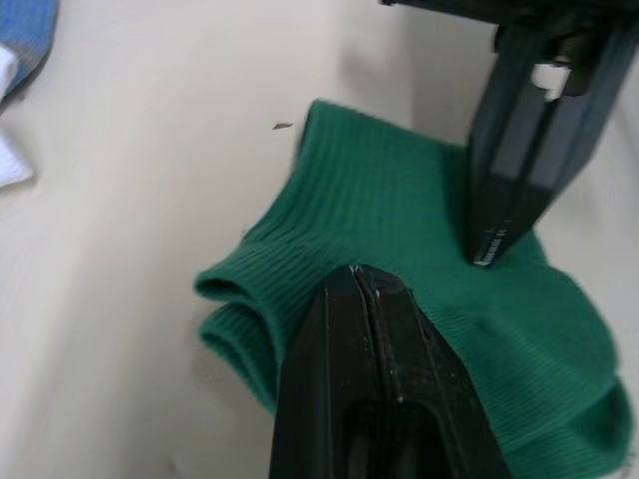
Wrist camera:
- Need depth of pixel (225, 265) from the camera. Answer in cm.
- About 8.9 cm from the camera.
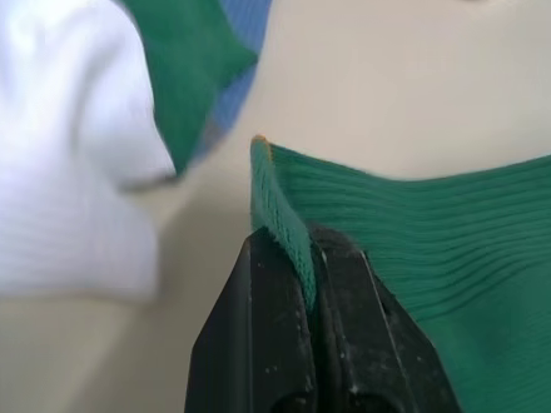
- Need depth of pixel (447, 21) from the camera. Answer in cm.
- About 26.5 cm from the camera.
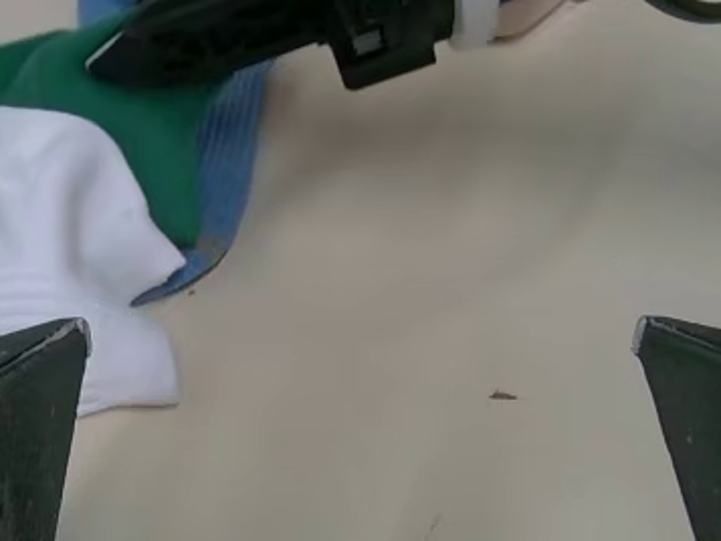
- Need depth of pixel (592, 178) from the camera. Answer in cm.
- About 30.5 cm from the camera.
